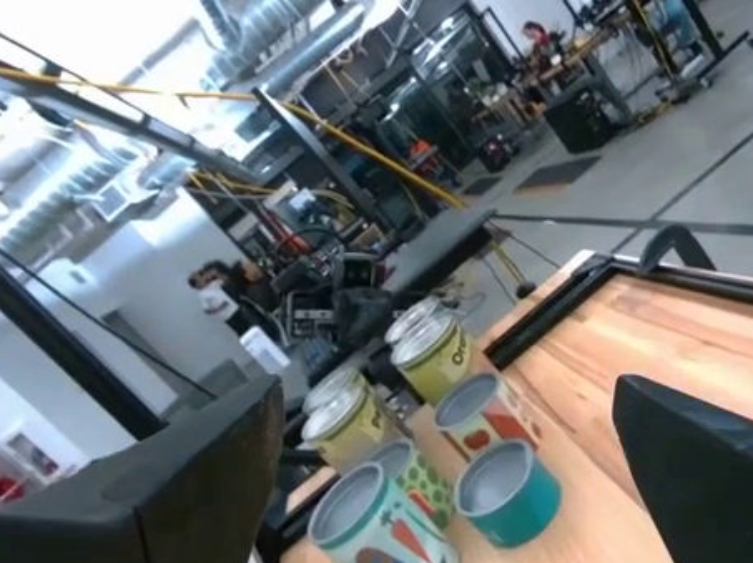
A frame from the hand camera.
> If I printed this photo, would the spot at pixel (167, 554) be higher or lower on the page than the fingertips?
lower
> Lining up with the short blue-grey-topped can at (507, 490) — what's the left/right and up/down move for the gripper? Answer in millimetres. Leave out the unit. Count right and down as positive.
[55, 180]
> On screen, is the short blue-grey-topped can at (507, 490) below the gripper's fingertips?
yes
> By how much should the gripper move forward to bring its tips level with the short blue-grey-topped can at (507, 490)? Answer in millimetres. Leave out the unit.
188
